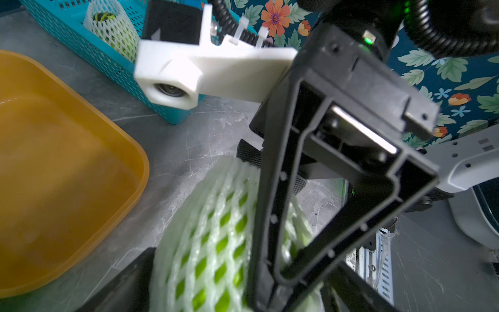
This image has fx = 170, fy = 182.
Prompt: how much do we shift the wrist sideways to center the fingers on the blue basket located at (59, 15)
A: right 217 millimeters
B: left 217 millimeters
Response: B: left 217 millimeters

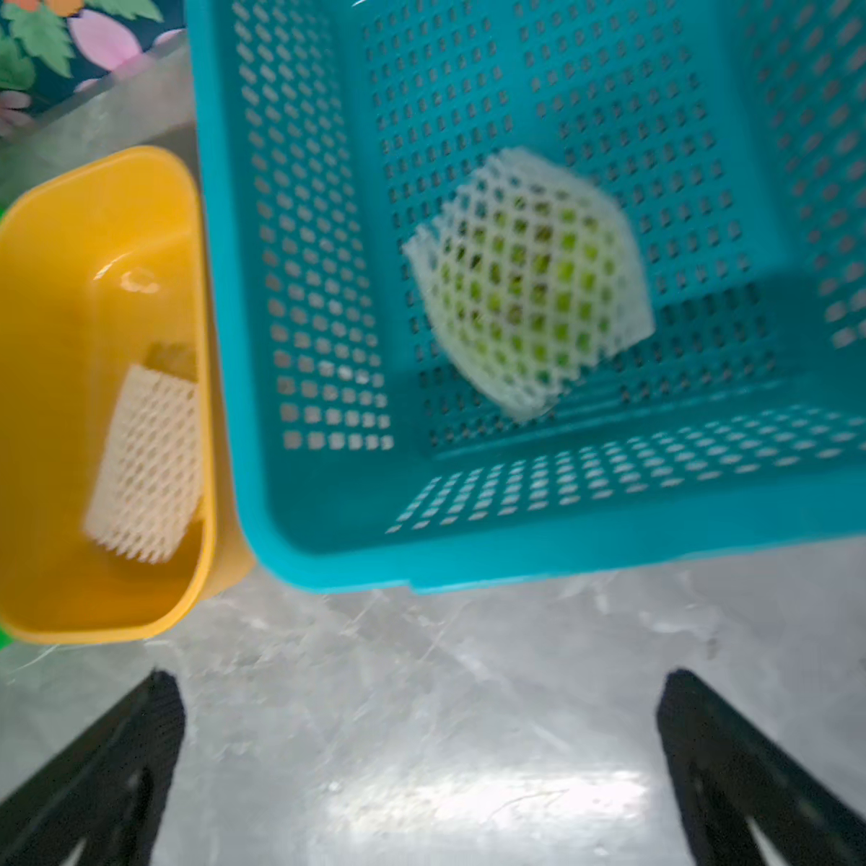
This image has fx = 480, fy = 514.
Prompt: how much do we shift the wrist sideways to center the fingers on the blue basket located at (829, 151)
A: left 166 millimeters
B: right 166 millimeters
Response: B: right 166 millimeters

